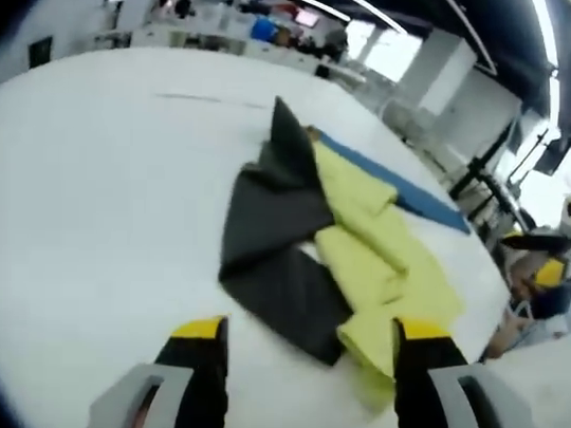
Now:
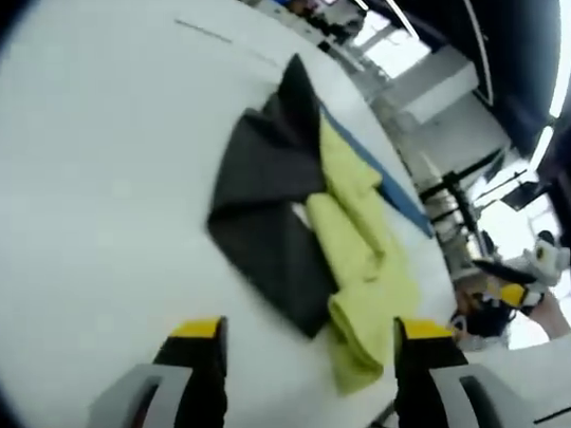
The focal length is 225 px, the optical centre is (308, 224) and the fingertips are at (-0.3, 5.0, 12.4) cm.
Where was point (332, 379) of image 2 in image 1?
[355, 403]
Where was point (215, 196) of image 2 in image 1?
[224, 253]
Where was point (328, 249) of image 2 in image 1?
[341, 279]
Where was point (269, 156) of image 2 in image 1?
[271, 204]
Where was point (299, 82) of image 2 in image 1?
[287, 123]
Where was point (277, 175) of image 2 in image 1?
[281, 221]
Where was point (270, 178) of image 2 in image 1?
[275, 224]
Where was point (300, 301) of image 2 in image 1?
[315, 336]
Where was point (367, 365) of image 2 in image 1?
[384, 384]
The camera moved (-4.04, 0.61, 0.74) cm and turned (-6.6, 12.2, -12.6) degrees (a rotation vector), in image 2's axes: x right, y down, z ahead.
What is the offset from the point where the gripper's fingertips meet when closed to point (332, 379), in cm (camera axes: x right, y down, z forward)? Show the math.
Same point in image 1: (355, 403)
Lens distortion: noticeable, but triangulation still works here
Corrected for the turn = (355, 403) rotated by (6.6, -12.2, 12.6) degrees = (271, 364)
Parallax in x = 271 - 332 = -61 px
Pixels from centre = 271 - 308 = -37 px
Depth = (focal length * move right - pixels from centre * move ahead) / parallax = (225 * (-4.04) - (-37) * 0.74) / (-61) = (-909 - (-27.38)) / (-61) = -881.62 / (-61) = 14.5 cm
Right of the camera: about 1.9 cm
Down from the camera: about 12.2 cm
Offset = (right, down, depth) - fingertips = (1.9, 12.2, 14.5) - (-0.3, 5.0, 12.4) = (2.2, 7.2, 2.1) cm
Between the fingers? no
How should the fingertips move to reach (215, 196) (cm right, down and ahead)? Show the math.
Same point in image 1: (224, 253)
Lens distortion: small
Corrected for the turn = (224, 253) rotated by (6.6, -12.2, 12.6) degrees = (162, 202)
Parallax in x = 162 - 215 = -53 px
Pixels from centre = 162 - 308 = -146 px
Depth = (focal length * move right - pixels from centre * move ahead) / parallax = (225 * (-4.04) - (-146) * 0.74) / (-53) = (-909 - (-108.04)) / (-53) = -800.96 / (-53) = 15.1 cm
Right of the camera: about -6.7 cm
Down from the camera: about -2.0 cm
Offset = (right, down, depth) - fingertips = (-6.7, -2.0, 15.1) - (-0.3, 5.0, 12.4) = (-6.4, -7.0, 2.7) cm
Between the fingers? no
